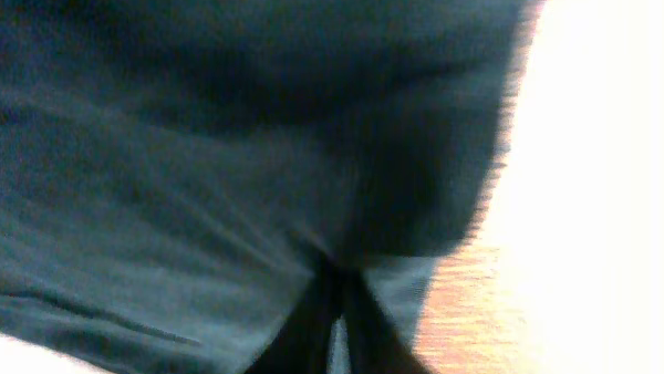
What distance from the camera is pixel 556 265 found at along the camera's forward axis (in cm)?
7.9

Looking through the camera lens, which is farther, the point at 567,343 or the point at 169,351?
the point at 169,351

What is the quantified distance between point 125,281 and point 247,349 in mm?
47

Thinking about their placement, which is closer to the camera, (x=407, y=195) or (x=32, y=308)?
(x=407, y=195)

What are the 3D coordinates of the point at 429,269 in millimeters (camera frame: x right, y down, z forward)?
(24, 20, 89)

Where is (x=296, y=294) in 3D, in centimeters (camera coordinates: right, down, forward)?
(-1.0, 3.1, 10.4)

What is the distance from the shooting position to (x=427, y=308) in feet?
0.314

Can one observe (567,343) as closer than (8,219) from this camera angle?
Yes

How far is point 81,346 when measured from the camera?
14.9 cm

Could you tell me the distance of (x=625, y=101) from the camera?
0.059 m

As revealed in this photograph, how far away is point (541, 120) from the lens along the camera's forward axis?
0.210 ft

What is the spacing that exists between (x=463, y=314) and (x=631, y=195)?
0.047m

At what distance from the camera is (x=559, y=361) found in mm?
95

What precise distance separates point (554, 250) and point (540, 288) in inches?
0.46

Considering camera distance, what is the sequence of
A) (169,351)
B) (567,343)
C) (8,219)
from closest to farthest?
(567,343), (8,219), (169,351)

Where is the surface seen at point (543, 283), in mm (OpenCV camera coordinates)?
(49, 23, 83)

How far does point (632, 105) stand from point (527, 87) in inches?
0.68

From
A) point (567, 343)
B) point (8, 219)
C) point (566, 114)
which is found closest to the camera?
point (566, 114)

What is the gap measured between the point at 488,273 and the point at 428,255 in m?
0.015

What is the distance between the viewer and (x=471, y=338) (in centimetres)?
9.8

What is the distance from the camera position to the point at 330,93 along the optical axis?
0.243 ft

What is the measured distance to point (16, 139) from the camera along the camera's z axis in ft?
0.319

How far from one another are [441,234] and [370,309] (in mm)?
25
